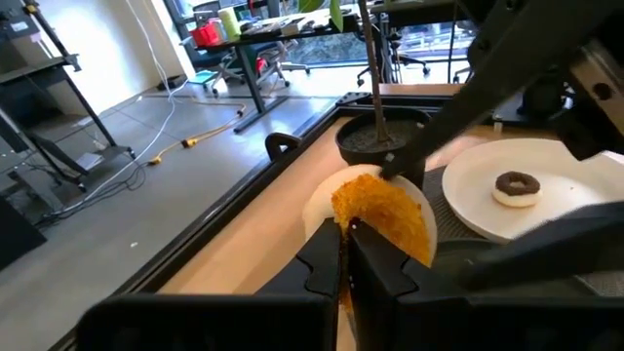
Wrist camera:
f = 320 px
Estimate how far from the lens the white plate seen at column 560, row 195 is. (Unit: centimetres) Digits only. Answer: 36.6
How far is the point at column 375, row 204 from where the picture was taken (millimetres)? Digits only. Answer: 101
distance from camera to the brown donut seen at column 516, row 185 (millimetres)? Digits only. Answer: 366
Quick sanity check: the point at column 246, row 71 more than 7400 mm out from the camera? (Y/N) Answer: N
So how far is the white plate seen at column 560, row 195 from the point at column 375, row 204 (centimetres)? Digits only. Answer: 37.6
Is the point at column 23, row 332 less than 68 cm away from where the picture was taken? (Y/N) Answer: N
